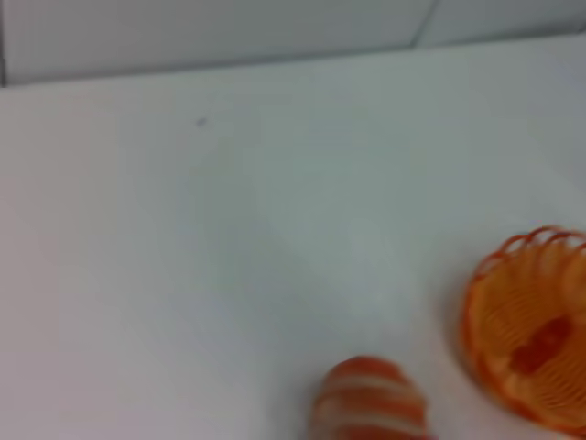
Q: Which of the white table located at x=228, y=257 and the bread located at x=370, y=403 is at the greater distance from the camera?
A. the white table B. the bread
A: A.
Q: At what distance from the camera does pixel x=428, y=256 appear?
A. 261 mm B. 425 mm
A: B.
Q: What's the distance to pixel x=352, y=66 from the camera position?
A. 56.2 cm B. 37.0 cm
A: A.
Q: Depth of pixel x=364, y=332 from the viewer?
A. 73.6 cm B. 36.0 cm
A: B.
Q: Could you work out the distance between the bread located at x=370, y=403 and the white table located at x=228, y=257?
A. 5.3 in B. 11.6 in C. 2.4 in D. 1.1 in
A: A.
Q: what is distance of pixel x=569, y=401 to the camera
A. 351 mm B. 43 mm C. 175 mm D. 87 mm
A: A.
